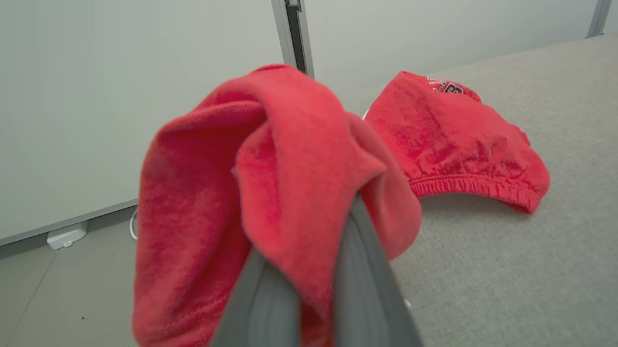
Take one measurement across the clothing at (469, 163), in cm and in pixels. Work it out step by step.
True size ~ 17.8 cm
Opposite edges: (382, 91), (529, 213)
Apparent size = sqrt((529 - 382)**2 + (213 - 91)**2) = 191 px
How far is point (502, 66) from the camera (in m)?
0.507
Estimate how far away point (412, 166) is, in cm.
26.0
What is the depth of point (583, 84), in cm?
40.7
